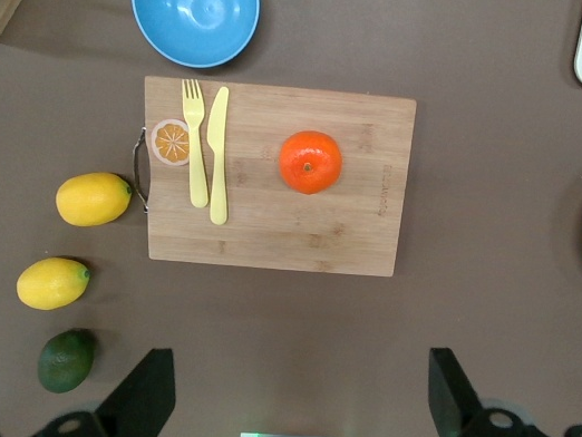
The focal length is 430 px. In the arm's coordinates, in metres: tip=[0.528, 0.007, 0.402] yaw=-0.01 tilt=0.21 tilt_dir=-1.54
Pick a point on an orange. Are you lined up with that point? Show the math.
Orange: at (310, 156)
Where the gripper would land: (317, 161)
Offset right in the image ≈ -0.008 m
Offset up in the image ≈ 0.006 m
Image right, in the arm's axes = (cos(yaw), sin(yaw)) = (cos(-0.01), sin(-0.01)) = (1.000, -0.010)
Image up, in the arm's axes = (-sin(yaw), cos(yaw)) = (0.010, 1.000)
Move = offset right * image right + offset up * image up = -0.008 * (1.000, -0.010) + 0.006 * (0.010, 1.000) = (-0.008, 0.006) m
New position = tip + move = (0.528, 0.007) + (-0.008, 0.006) = (0.520, 0.013) m
Distance to move = sqrt((-0.008)^2 + 0.006^2) = 0.010 m
Lined up (within 0.02 m)? 0.010 < 0.02, so yes
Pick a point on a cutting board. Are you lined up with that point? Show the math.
Cutting board: at (340, 229)
Where the gripper would land: (317, 161)
Offset right in the image ≈ 0.026 m
Offset up in the image ≈ -0.104 m
Image right, in the arm's axes = (cos(yaw), sin(yaw)) = (cos(-0.01), sin(-0.01)) = (1.000, -0.010)
Image up, in the arm's axes = (-sin(yaw), cos(yaw)) = (0.010, 1.000)
Move = offset right * image right + offset up * image up = 0.026 * (1.000, -0.010) + (-0.104) * (0.010, 1.000) = (0.025, -0.104) m
New position = tip + move = (0.528, 0.007) + (0.025, -0.104) = (0.553, -0.097) m
Distance to move = sqrt(0.025^2 + (-0.104)^2) = 0.107 m
Lined up (within 0.02 m)? 0.107 >= 0.02, so no
